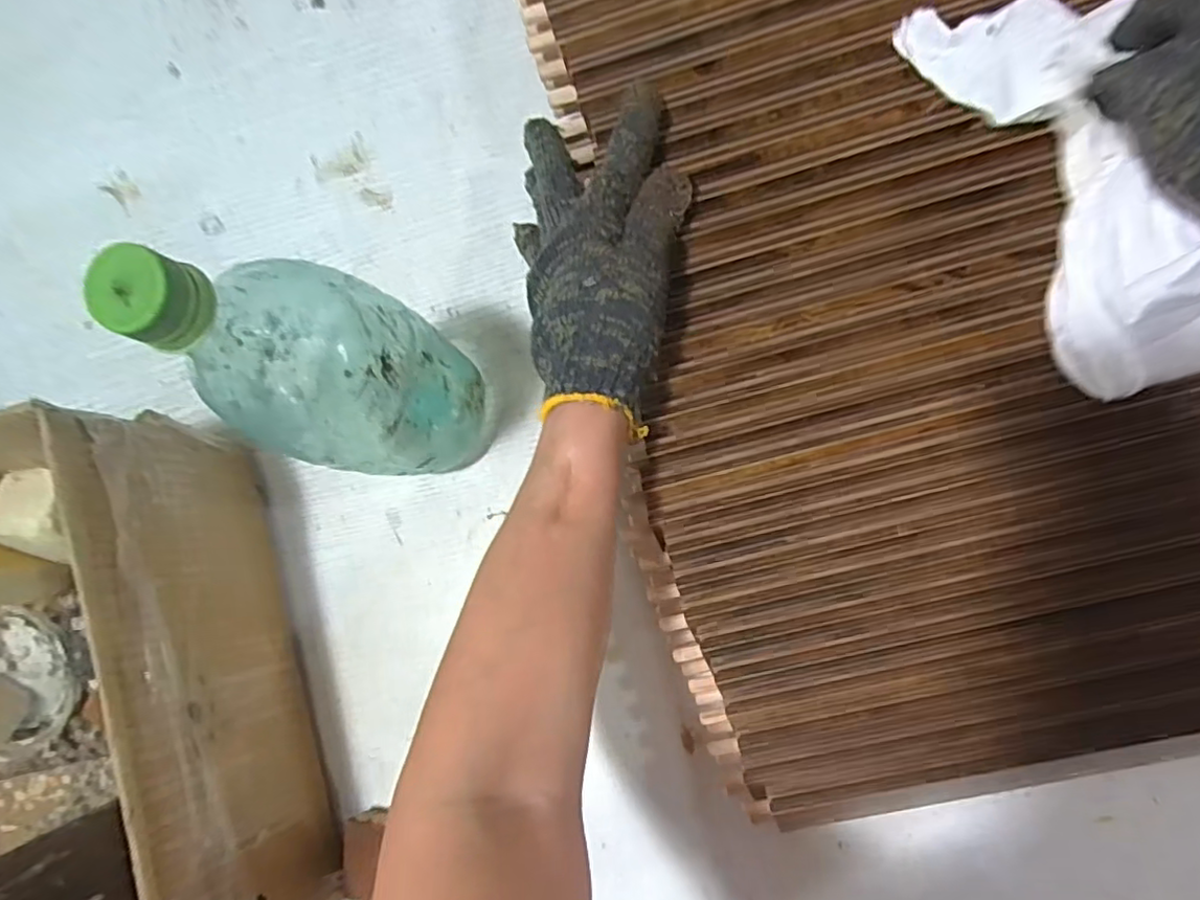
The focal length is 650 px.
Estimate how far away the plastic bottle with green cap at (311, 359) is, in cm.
31.5
